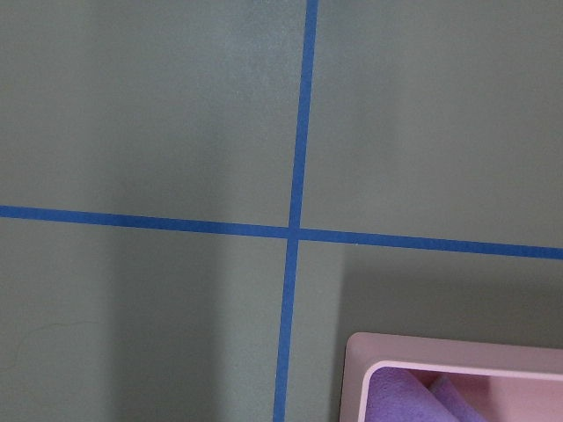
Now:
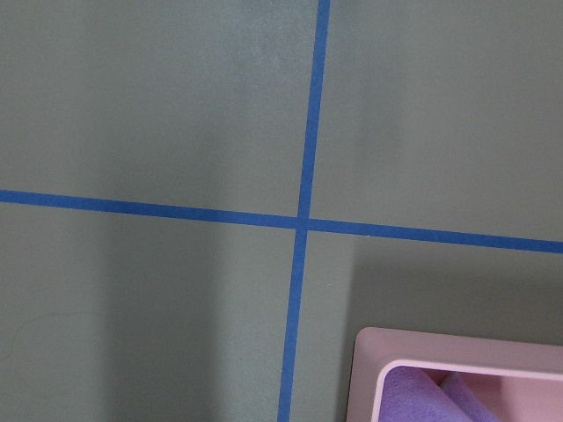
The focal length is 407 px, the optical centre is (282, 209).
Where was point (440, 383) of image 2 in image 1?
[429, 386]
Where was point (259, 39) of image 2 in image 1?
[250, 59]
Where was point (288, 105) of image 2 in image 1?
[279, 121]
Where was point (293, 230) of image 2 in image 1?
[284, 240]
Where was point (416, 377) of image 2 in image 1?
[405, 380]
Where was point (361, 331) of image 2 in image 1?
[351, 336]
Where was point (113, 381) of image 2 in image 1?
[114, 389]
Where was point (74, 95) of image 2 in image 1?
[75, 115]
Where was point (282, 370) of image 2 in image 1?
[277, 375]
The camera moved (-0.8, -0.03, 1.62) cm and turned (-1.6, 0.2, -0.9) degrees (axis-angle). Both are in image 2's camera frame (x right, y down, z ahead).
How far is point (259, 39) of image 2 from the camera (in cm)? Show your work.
Match in image 1: (250, 59)
Lens distortion: small
Without the rotation = (250, 59) rotated by (1.6, -0.2, 0.9) degrees = (251, 45)
Disparity in x = 251 - 259 = -8 px, too small to triangulate
Depth by eye ≈ 33.8 cm
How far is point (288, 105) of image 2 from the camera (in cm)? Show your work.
Match in image 1: (279, 121)
Lens distortion: small
Without the rotation = (279, 121) rotated by (1.6, -0.2, 0.9) degrees = (279, 109)
Disparity in x = 279 - 288 = -9 px, too small to triangulate
Depth by eye ≈ 33.9 cm
